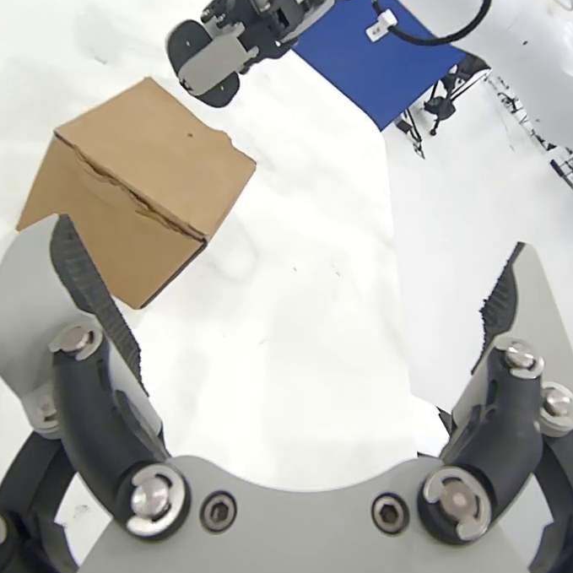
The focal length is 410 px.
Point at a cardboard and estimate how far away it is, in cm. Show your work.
Pixel: (146, 182)
Edges: (55, 134), (208, 240)
Span in pixels = sqrt((208 - 55)**2 + (240 - 134)**2) = 186 px
Real span ~ 8.1 cm
Distance = focal length * real span / span in pixels = 410 * 8.1 / 186 = 17.9 cm
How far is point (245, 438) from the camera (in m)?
0.237
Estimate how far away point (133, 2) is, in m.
0.407
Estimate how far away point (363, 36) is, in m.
1.086
